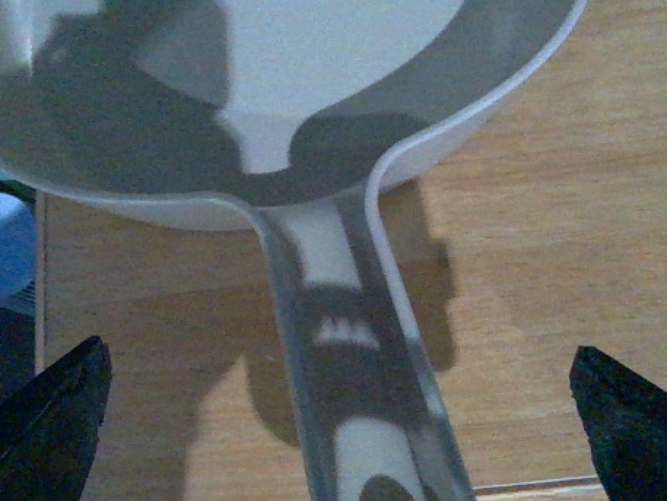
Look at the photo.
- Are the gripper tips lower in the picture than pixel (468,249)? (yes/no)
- Yes.
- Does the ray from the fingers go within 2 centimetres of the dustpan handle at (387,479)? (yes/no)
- No.
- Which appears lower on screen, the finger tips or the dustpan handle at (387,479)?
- The dustpan handle at (387,479).
